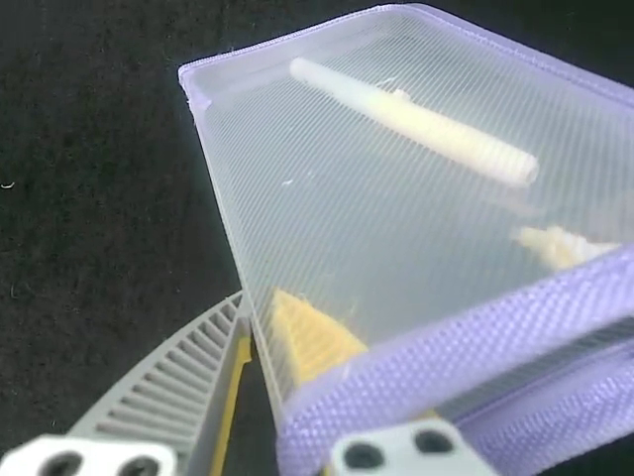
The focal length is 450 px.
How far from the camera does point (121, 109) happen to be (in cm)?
26.5

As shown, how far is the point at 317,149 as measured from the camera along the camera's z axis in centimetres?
24.2

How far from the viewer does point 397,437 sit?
72mm

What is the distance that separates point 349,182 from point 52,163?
0.175 meters

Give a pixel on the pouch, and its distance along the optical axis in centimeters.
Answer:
[397,228], 21.5 centimeters

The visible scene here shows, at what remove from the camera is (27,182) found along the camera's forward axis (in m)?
0.267

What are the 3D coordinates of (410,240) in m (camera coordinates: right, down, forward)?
(0.049, 0.004, 0.211)

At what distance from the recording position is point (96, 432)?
3.09 inches

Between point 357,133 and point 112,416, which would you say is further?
point 357,133

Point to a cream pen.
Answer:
(416,121)

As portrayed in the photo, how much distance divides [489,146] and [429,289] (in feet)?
0.293

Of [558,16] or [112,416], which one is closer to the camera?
[112,416]

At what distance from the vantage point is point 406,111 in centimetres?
25.0

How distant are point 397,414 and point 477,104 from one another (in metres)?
0.205

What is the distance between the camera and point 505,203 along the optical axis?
0.218 meters

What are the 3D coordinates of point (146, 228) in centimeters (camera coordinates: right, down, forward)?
(-9.2, -0.2, 26.1)

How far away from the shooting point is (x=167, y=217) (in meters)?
0.261

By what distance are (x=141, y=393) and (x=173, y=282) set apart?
0.180 metres
